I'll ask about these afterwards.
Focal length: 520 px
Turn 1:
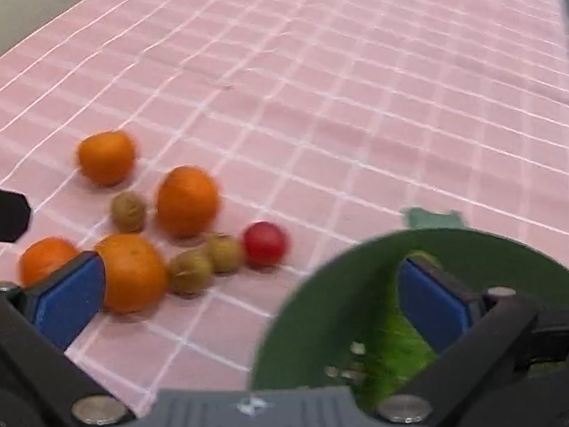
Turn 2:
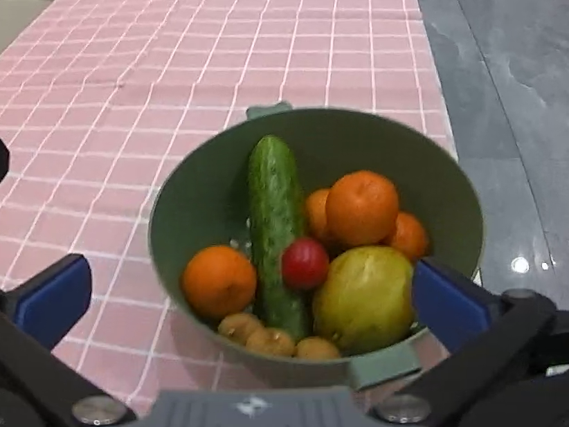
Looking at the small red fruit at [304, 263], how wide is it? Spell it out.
Three centimetres
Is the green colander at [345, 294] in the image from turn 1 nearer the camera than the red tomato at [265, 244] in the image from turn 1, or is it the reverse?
The green colander
